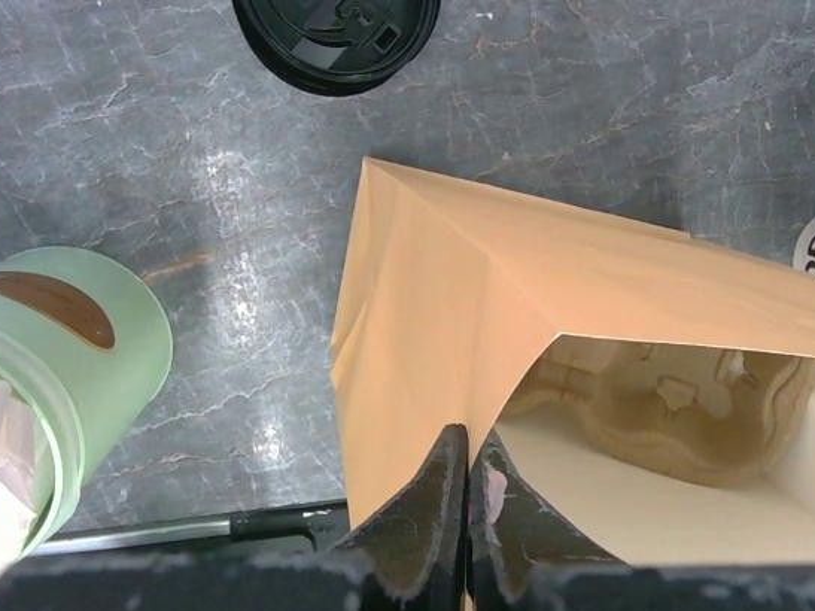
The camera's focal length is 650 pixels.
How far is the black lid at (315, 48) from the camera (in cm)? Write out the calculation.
True size ≈ 7.8 cm
Edges: (252, 48), (422, 48)
Size in the image = 422 − 252 = 170 px
Depth = focal length × true size ÷ size in the image = 650 × 7.8 ÷ 170 = 29.8 cm
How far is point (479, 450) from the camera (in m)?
0.126
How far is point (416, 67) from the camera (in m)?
0.353
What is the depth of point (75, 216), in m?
0.344
